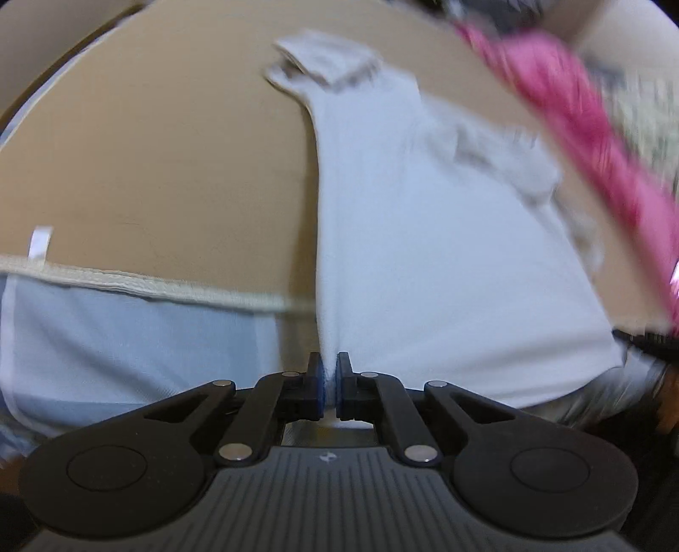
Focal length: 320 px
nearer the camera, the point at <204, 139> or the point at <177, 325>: the point at <177, 325>
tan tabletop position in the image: <148, 170>
